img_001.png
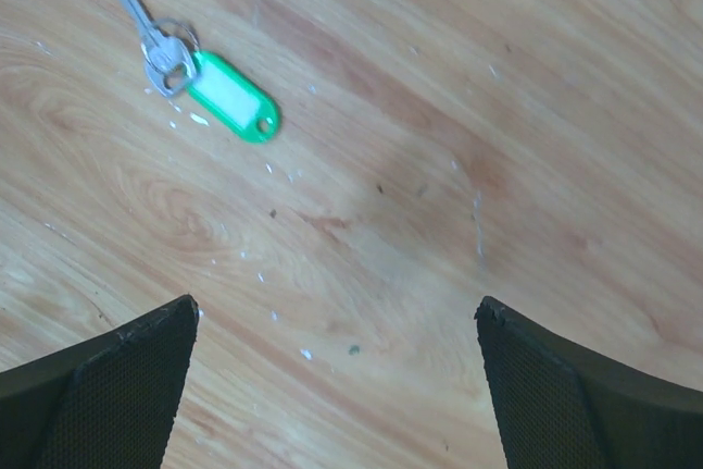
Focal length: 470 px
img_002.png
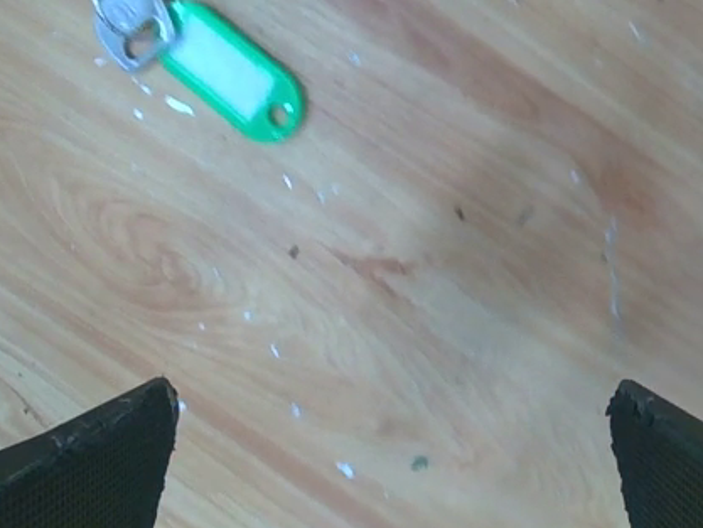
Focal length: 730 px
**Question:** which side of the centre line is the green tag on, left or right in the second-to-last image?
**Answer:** Left.

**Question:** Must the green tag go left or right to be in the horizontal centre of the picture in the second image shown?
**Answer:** Right.

